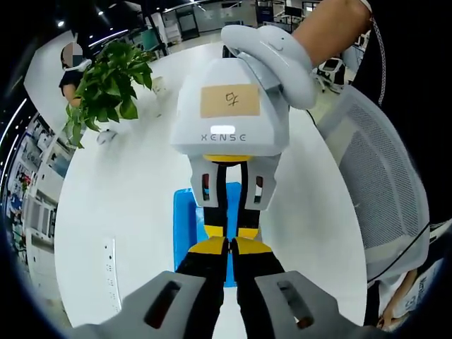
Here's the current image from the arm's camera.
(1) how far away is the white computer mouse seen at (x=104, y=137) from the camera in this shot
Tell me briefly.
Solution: 46.3 centimetres, roughly.
